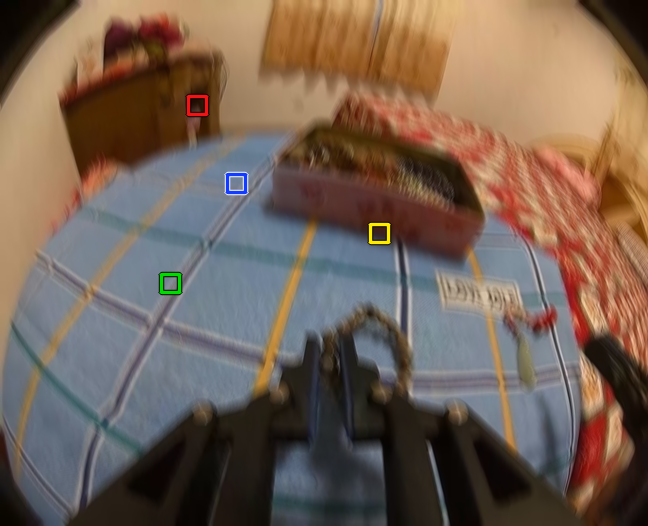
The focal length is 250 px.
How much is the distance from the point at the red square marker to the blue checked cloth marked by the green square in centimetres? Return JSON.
{"result_cm": 177.5}

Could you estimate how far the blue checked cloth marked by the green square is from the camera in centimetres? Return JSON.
{"result_cm": 15.4}

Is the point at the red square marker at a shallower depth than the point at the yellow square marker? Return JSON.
{"result": false}

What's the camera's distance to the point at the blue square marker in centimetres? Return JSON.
{"result_cm": 24.3}

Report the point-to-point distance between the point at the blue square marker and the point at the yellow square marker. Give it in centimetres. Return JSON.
{"result_cm": 15.9}

